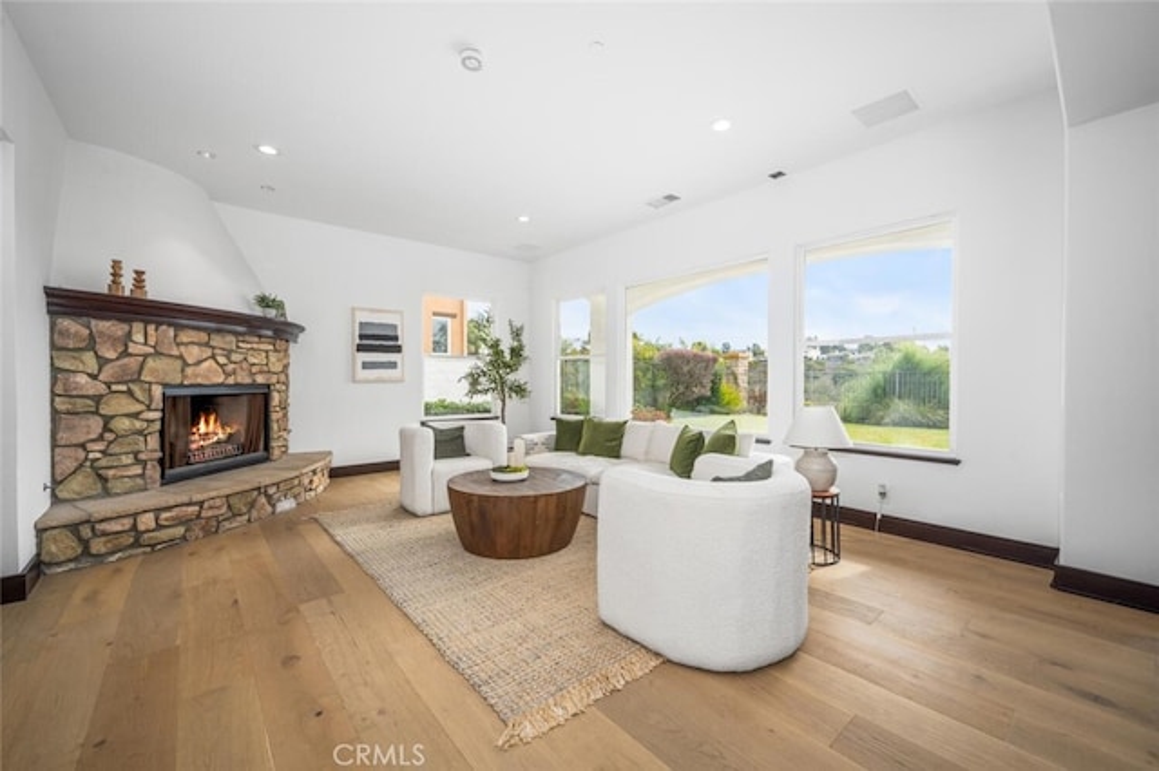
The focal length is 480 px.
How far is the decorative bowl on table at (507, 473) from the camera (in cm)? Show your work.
Opposite edges: (490, 474), (529, 474)
Physical size ~ 28.4 cm
Size in pixels = 529 - 490 = 39 px
Distance from the camera = focal length * physical size / size in pixels = 480 * 28.4 / 39 = 349.5 cm
